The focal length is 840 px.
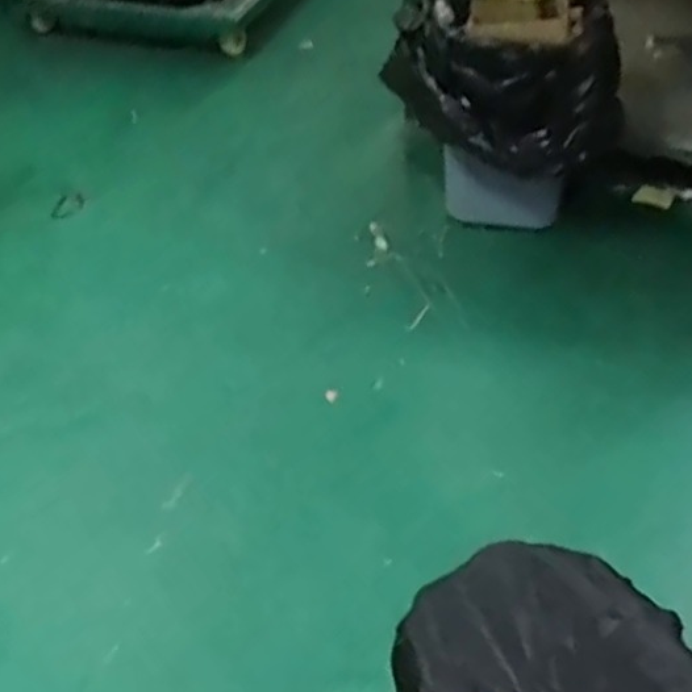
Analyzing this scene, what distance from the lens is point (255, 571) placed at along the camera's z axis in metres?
1.085

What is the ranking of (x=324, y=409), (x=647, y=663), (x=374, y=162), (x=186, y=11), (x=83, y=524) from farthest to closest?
1. (x=186, y=11)
2. (x=374, y=162)
3. (x=324, y=409)
4. (x=83, y=524)
5. (x=647, y=663)

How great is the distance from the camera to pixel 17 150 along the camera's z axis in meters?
2.348

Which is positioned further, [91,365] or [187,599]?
[91,365]

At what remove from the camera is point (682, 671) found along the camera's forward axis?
2.471 ft

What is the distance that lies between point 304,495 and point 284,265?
53.0cm

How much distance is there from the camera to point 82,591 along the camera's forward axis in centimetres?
110.0

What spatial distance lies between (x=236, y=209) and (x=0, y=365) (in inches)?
20.19

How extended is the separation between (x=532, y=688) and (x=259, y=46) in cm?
193.9

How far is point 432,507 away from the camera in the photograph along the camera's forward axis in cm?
112.2

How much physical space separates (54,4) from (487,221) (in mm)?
1380

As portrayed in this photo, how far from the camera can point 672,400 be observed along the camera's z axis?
4.248 feet

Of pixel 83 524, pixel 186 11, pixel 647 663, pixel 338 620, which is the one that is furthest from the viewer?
pixel 186 11

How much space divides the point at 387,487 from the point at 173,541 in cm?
30.2

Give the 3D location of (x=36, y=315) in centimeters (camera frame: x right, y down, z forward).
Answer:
(-53.1, -5.3, 144.7)

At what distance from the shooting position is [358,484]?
1.119 m

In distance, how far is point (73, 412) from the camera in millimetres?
1334

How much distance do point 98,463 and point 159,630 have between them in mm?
326

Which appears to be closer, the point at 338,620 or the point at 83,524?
the point at 338,620

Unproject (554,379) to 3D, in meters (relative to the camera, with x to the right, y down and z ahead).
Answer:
(0.333, 0.054, 1.327)

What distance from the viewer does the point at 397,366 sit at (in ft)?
4.508

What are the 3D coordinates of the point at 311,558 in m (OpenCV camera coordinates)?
(-0.045, 0.274, 1.089)

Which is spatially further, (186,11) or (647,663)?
(186,11)
